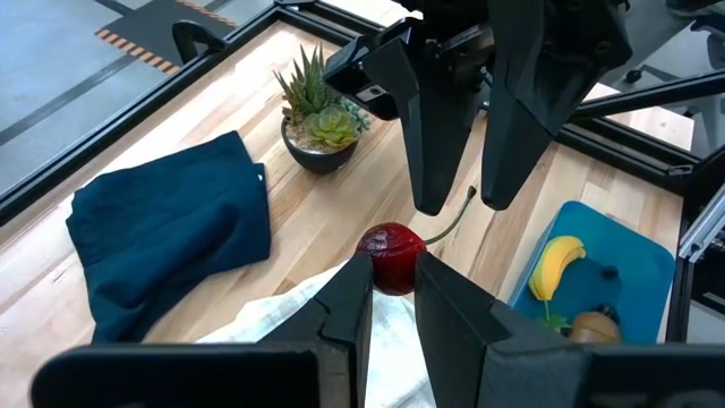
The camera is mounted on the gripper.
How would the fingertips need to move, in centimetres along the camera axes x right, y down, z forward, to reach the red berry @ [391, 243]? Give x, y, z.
-0.2, -0.8, 0.0

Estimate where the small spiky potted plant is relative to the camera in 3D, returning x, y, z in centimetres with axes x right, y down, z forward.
-4.8, -10.2, 44.9

